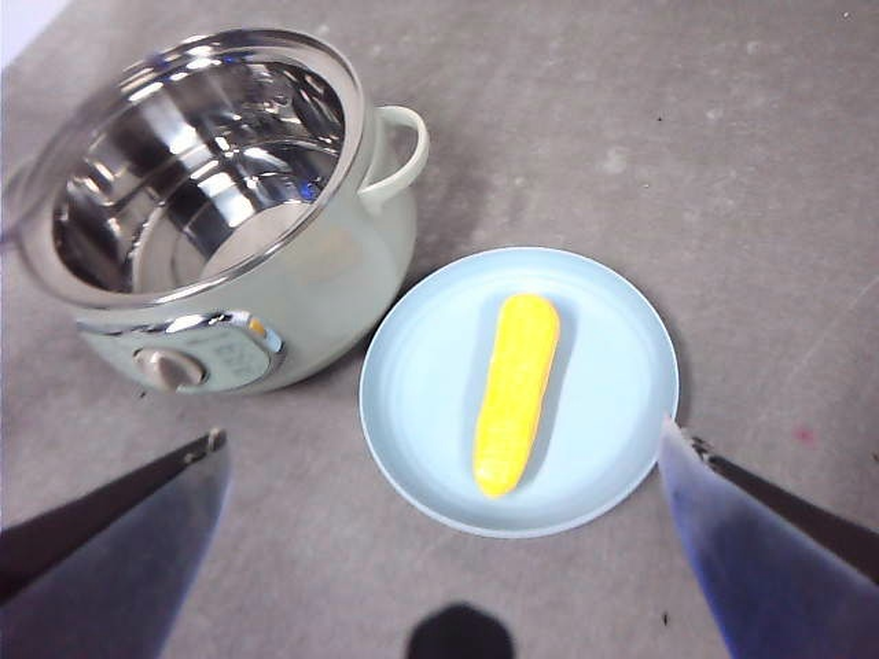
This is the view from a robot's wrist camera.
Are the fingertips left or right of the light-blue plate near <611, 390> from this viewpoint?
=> left
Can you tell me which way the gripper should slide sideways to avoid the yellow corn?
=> left
